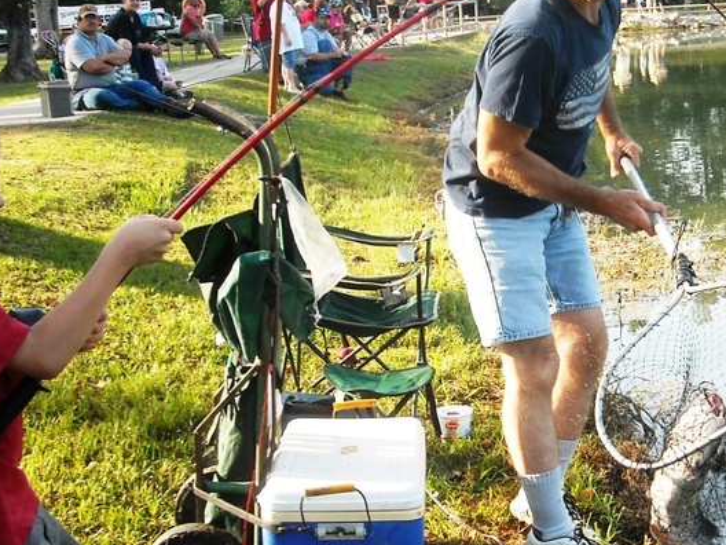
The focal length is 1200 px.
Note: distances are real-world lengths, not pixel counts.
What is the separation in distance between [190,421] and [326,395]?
2.99 feet

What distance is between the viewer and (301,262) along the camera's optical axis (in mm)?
4777

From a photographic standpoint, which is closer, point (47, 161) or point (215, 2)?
point (47, 161)

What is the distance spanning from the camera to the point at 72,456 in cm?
487

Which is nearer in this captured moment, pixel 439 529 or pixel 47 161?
pixel 439 529

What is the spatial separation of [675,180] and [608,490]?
8.04 metres

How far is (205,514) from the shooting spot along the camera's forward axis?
391 cm

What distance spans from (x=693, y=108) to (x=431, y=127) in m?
4.22

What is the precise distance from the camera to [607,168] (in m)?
13.2

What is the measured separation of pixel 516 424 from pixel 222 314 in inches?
40.5

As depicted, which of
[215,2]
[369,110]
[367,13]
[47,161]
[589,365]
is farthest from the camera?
[215,2]

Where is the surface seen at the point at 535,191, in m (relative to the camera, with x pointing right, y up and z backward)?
(0.53, 0.25, -3.71)

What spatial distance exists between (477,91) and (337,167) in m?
8.49

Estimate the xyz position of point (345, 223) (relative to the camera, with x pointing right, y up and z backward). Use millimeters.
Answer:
(-129, 381, -9591)

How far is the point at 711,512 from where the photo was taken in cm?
487

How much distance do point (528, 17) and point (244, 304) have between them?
4.06 ft

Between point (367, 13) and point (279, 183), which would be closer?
point (279, 183)

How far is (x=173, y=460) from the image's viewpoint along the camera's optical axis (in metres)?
4.88

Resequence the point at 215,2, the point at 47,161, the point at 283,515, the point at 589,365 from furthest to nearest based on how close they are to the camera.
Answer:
the point at 215,2 > the point at 47,161 > the point at 589,365 > the point at 283,515

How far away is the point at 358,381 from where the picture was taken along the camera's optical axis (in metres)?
4.87

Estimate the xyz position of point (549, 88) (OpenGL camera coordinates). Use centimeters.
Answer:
(58, 57, -374)

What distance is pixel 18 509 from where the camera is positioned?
2469mm

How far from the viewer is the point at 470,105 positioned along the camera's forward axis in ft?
13.4
